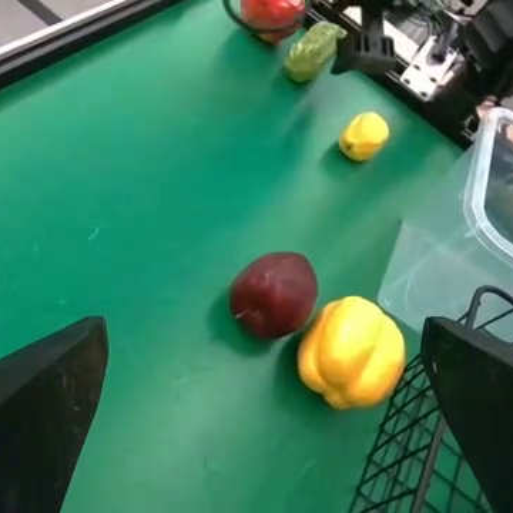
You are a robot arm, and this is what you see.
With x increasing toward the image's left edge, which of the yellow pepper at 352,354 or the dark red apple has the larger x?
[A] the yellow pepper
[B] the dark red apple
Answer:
[B] the dark red apple
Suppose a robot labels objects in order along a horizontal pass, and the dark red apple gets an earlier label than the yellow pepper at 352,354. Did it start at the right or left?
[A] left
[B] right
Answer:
[A] left
